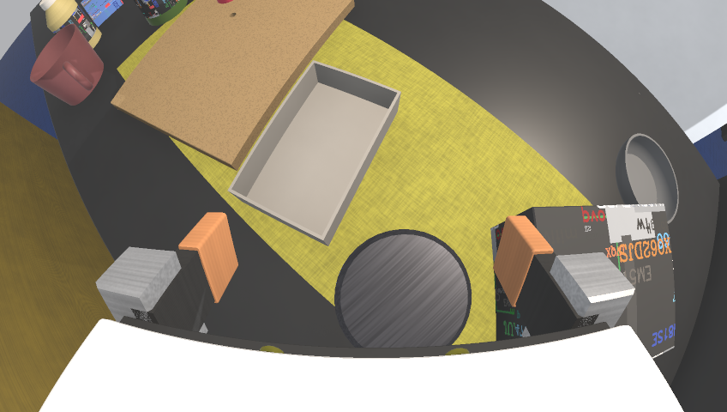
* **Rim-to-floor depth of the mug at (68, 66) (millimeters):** 68
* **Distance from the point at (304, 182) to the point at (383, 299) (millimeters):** 106
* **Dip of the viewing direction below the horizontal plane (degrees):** 75
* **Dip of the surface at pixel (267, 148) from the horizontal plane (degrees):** 90
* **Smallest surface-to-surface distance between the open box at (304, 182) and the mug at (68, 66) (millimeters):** 249
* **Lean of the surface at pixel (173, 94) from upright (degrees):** 90
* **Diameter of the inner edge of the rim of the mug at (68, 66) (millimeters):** 85
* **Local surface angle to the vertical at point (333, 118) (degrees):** 90
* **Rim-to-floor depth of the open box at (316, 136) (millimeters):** 26
